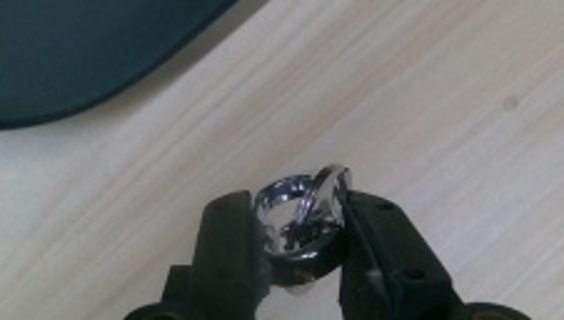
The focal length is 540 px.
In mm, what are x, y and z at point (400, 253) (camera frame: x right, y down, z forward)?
(18, 15, 86)

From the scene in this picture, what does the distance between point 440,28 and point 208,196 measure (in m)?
0.107

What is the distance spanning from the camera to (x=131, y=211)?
18.7cm

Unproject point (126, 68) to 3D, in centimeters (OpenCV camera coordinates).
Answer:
(-5.3, -3.0, 18.2)

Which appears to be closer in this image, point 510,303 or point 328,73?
point 328,73

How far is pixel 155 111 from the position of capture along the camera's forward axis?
18.6 centimetres

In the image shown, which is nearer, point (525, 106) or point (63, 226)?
point (63, 226)

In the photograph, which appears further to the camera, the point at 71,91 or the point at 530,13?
the point at 530,13

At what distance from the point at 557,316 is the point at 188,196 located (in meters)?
0.174

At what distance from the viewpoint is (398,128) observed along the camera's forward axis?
211 millimetres

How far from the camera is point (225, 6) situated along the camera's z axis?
0.188 m

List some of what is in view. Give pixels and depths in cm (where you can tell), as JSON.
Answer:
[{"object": "small shiny silver ring", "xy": [298, 216]}, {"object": "dark oval tray", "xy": [3, 3], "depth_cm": 17.0}]

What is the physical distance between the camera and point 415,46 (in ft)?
0.686

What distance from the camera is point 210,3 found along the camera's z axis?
0.186 m

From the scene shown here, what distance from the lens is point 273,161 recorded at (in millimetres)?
199

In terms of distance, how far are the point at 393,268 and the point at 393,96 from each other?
0.136 metres

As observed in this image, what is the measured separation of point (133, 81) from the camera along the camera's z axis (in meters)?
0.180

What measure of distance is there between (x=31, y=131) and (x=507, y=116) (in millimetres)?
179
